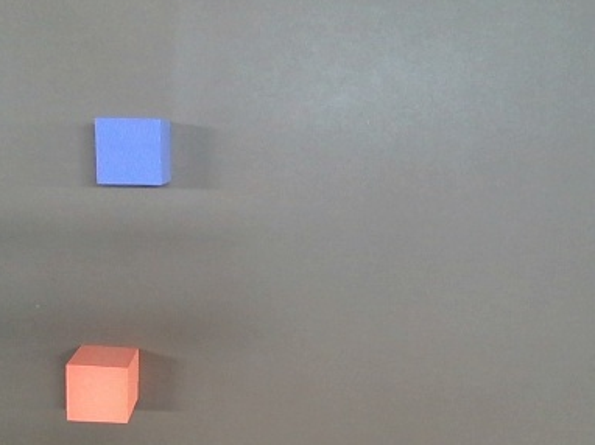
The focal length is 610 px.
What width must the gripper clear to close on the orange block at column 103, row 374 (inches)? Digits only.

2.8

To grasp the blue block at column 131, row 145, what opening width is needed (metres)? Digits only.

0.065

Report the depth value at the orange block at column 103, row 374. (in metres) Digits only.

0.605

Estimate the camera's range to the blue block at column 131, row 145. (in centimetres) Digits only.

55.0

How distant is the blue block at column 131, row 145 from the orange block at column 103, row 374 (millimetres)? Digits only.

228

